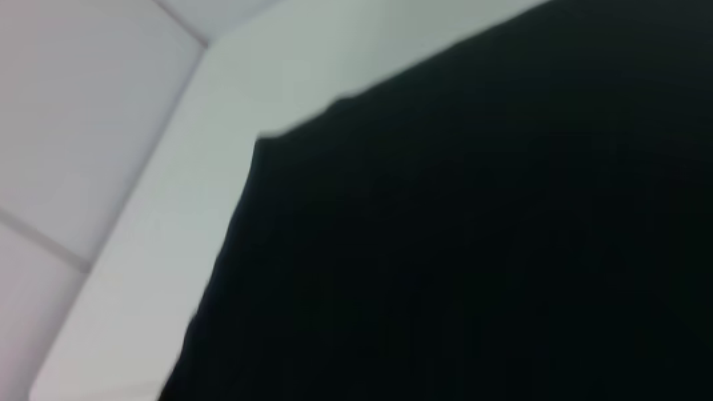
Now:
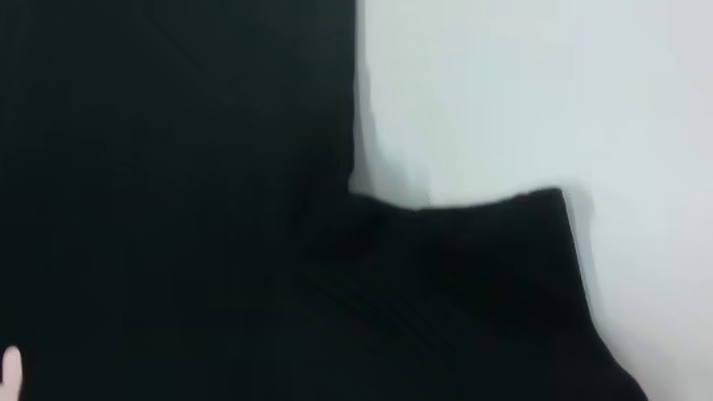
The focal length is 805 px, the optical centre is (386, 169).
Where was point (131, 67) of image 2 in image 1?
[590, 337]
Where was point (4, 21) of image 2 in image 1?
[453, 266]
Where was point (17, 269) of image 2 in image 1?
out of view
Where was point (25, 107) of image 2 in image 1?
[476, 355]
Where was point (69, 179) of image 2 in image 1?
out of view
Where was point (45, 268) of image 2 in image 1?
out of view
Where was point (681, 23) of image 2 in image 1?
out of view
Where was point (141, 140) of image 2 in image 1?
out of view
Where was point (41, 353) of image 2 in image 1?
out of view
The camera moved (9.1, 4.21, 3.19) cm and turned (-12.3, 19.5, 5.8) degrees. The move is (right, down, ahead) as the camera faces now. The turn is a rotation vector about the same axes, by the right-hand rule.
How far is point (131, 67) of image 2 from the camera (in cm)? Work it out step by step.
Match in image 1: (590, 337)
Lens distortion: small
Without the rotation = (590, 337) rotated by (12.3, -19.5, -5.8) degrees = (316, 152)
Disparity in x = 316 - 131 = 185 px
Pixels from centre = 316 - 386 = -70 px
Depth = (focal length * move right - pixels from centre * move ahead) / disparity = (805 * 9.1 - (-70) * 3.19) / 185 = (7325.5 - (-223.3)) / 185 = 7548.8 / 185 = 40.8 cm
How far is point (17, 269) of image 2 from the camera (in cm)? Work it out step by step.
Match in image 1: out of view, so can't triangulate
Depth by eye ~ 39.9 cm
